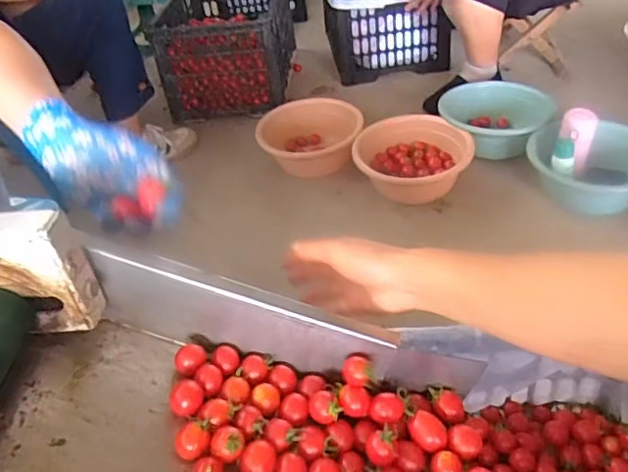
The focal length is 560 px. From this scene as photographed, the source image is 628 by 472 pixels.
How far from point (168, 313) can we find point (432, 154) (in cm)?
93.4

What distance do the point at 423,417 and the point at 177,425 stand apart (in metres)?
0.198

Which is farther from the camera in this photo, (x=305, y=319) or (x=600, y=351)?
(x=305, y=319)

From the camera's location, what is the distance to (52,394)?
0.446 meters

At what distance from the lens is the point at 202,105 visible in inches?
61.96

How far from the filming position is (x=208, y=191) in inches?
50.82

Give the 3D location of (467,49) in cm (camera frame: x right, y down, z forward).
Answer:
(45.7, -55.3, 161.1)

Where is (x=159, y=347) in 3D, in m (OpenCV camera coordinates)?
(-0.136, 0.098, 0.502)

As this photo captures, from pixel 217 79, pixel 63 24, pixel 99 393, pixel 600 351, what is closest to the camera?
pixel 600 351

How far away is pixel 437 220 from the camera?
1231 millimetres

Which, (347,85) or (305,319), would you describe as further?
(347,85)

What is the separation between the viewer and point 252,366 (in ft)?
1.596

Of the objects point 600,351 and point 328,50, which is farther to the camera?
point 328,50

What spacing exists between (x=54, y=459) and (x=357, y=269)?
26.9 cm

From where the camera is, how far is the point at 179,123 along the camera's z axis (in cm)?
160.9

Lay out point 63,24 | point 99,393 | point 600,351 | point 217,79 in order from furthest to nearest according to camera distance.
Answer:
point 217,79, point 63,24, point 99,393, point 600,351

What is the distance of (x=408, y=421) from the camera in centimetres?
46.4

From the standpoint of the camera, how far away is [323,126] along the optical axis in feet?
4.622

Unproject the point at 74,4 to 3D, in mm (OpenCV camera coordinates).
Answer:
(-524, -507, 1187)

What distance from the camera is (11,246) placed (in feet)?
1.338

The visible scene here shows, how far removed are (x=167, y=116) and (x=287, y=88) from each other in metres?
0.357

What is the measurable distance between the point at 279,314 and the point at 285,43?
4.037 ft

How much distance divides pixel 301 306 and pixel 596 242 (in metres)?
0.929
